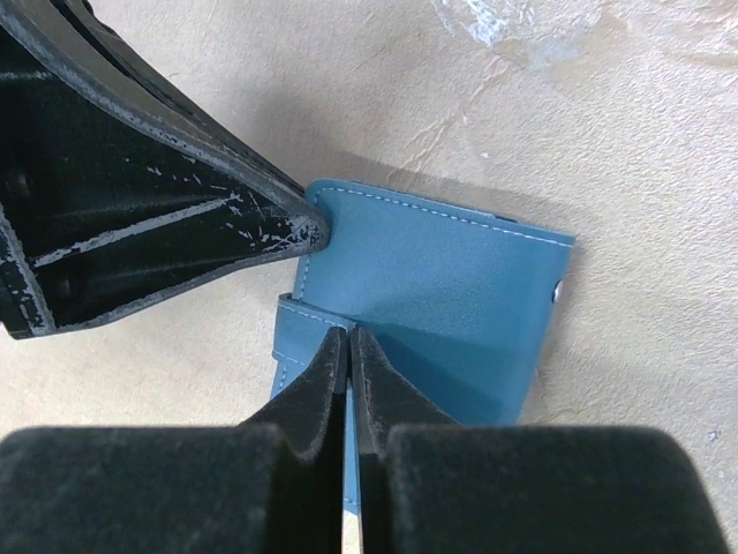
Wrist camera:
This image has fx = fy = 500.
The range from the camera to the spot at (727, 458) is 5.3 inches.
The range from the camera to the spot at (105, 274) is 5.1 inches.
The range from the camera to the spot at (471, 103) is 5.8 inches.
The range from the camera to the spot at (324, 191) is 6.1 inches.
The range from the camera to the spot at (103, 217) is 4.6 inches.
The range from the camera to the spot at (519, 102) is 5.6 inches.
